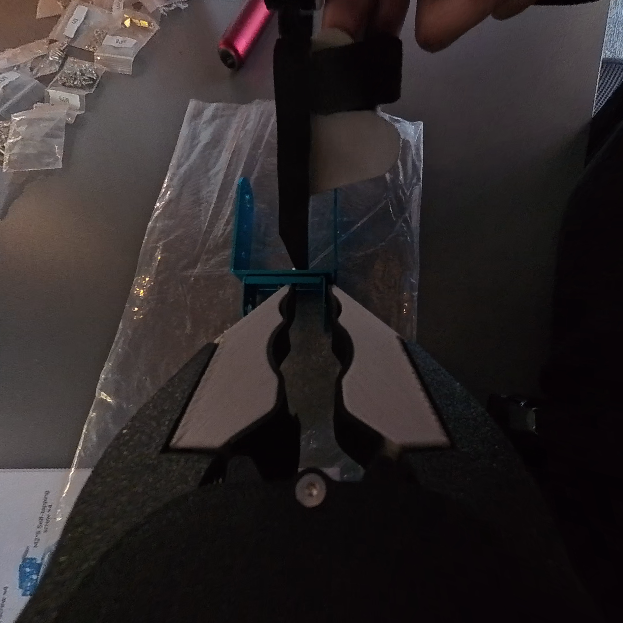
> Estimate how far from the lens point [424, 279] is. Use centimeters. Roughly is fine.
16 cm
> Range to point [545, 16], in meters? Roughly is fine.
0.20 m
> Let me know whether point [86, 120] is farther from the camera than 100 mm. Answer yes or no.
Yes
